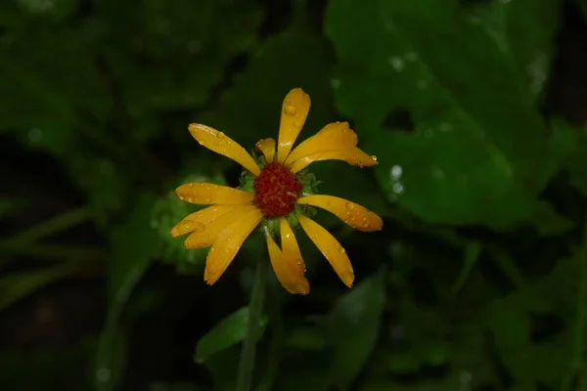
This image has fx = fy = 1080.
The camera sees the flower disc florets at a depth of 0.25 m.
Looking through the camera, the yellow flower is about 0.25 m away.
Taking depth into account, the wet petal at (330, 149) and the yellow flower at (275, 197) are 0.02 m apart.
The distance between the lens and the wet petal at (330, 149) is 0.26 m.
